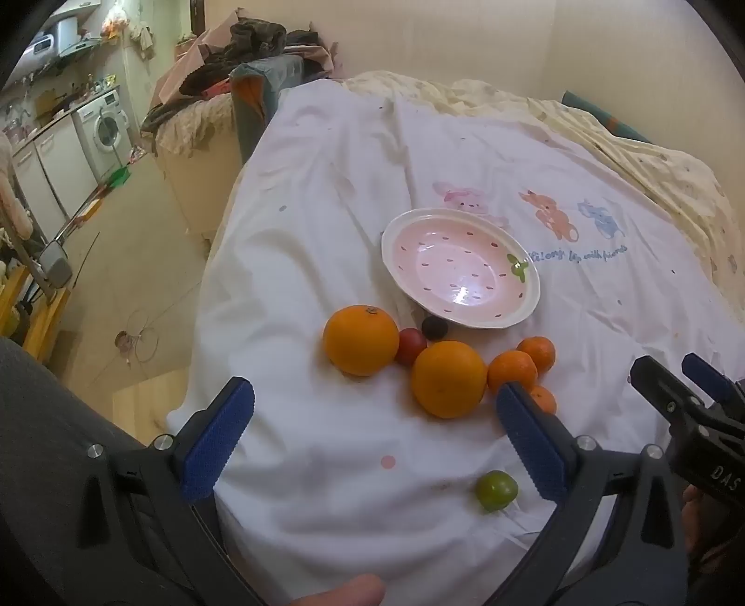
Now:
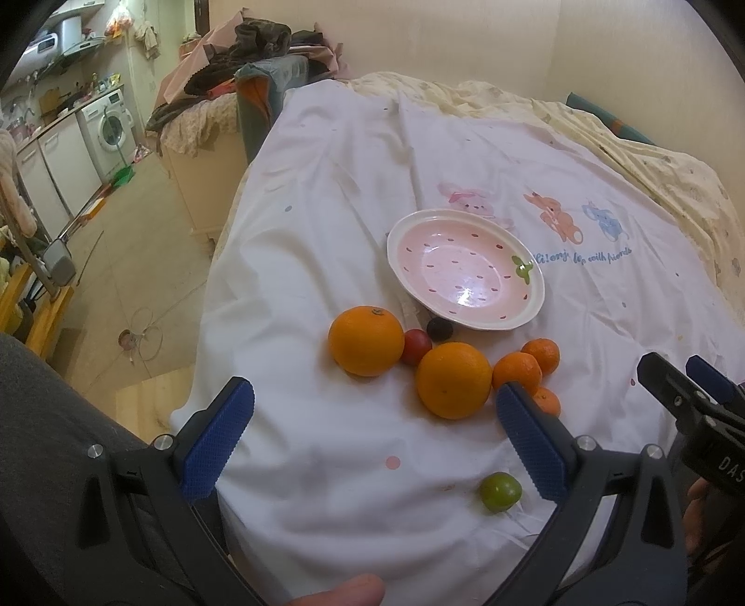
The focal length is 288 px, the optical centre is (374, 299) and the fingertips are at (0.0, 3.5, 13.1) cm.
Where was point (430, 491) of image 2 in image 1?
[427, 490]
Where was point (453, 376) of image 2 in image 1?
[449, 375]
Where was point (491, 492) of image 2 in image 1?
[487, 491]
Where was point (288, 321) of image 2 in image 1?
[284, 321]
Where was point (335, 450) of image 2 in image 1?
[332, 450]
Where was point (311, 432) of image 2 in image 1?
[308, 432]
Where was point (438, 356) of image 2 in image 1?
[434, 355]
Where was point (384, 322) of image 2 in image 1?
[378, 321]
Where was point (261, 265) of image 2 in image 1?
[256, 265]
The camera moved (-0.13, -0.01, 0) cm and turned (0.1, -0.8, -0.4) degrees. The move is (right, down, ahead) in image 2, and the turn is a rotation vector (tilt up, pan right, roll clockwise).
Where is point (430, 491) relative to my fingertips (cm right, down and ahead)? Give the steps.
Same point in image 1: (427, 490)
Lens distortion: too large to triangulate
Estimated depth ≈ 16.9 cm
Right of the camera ≈ 4.0 cm
Down from the camera ≈ 13.7 cm
From the fingertips = (right, down, depth) - fingertips = (4.0, 13.7, 16.9) - (0.0, 3.5, 13.1) = (4.0, 10.2, 3.8) cm
Would closing now pinch that exact spot? no
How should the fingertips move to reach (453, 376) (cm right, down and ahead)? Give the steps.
Same point in image 1: (449, 375)
Lens distortion: small
Corrected for the turn = (449, 375) rotated by (-0.1, 0.8, 0.4) degrees = (453, 376)
Shift in x = 453 - 453 = 0 px, too small to triangulate
Estimated depth ≈ 20.8 cm
Right of the camera ≈ 6.1 cm
Down from the camera ≈ 5.9 cm
From the fingertips = (right, down, depth) - fingertips = (6.1, 5.9, 20.8) - (0.0, 3.5, 13.1) = (6.1, 2.4, 7.7) cm
Would closing now pinch that exact spot? no
